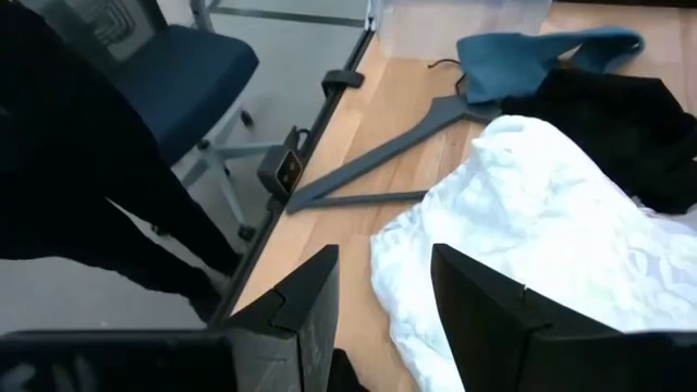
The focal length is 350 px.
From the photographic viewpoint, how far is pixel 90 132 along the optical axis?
622 mm

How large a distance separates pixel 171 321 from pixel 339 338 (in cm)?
117.6

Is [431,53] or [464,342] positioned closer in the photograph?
[464,342]

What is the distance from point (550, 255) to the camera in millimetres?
259

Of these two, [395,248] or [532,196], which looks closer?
[532,196]

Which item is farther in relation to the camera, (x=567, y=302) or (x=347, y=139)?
(x=347, y=139)

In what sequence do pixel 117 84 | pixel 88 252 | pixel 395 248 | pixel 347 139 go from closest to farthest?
pixel 395 248 → pixel 347 139 → pixel 88 252 → pixel 117 84

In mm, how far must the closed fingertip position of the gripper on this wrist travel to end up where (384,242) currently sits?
265

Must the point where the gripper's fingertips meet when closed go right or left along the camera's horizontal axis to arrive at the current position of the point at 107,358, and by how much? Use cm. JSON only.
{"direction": "left", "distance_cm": 3.5}

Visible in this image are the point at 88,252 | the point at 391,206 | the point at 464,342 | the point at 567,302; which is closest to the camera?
the point at 464,342

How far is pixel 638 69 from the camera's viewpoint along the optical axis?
461mm

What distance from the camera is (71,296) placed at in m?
1.404

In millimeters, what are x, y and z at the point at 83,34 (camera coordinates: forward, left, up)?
(1082, 830, 512)

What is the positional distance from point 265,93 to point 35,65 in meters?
1.403

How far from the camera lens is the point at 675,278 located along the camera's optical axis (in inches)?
10.34

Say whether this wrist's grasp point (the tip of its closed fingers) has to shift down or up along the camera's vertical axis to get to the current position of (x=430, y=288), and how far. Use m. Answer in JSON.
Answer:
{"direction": "down", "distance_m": 0.061}

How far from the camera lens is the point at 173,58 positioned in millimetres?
1166

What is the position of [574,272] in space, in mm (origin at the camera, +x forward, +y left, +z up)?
(252, -163, -54)

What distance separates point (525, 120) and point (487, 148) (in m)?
0.037

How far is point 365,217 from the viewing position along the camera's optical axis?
0.411 meters

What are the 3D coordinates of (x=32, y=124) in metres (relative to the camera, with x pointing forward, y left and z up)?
(0.541, 0.494, 0.115)

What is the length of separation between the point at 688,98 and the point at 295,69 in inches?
70.30

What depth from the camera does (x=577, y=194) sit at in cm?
26.4

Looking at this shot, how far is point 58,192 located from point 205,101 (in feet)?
1.669

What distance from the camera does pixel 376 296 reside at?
360 mm

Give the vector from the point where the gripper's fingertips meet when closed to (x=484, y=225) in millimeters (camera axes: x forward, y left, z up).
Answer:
(176, -99, -4)

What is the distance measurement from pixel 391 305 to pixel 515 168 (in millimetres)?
161
